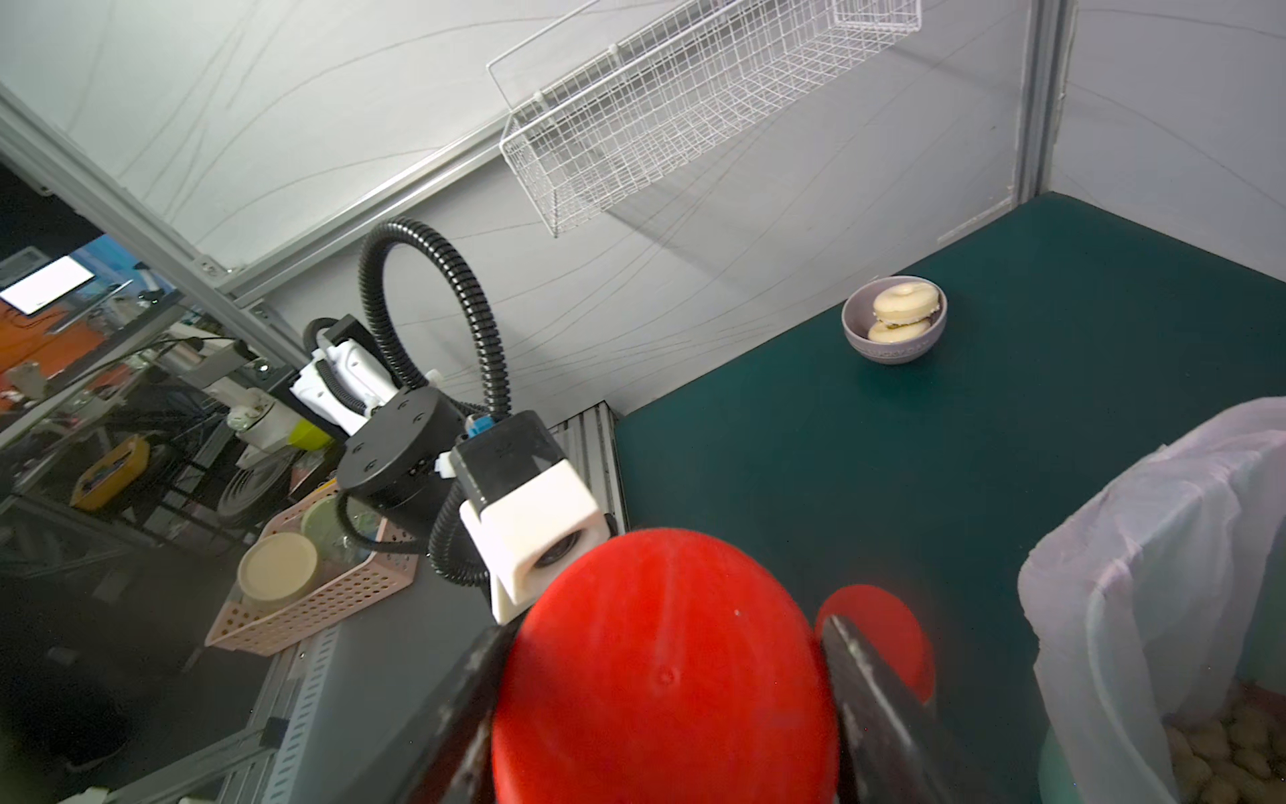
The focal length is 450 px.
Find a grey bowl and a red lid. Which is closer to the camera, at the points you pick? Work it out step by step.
Grey bowl: at (859, 316), depth ≈ 60.1 cm
Red lid: at (667, 688), depth ≈ 8.0 cm
Depths: 8.0 < 60.1
Answer: red lid
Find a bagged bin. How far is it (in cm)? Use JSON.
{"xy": [1140, 581], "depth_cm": 16.5}
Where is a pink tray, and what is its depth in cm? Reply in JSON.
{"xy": [386, 573], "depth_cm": 64.1}
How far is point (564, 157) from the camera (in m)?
0.541
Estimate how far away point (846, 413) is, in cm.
56.6
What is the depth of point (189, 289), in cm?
53.3
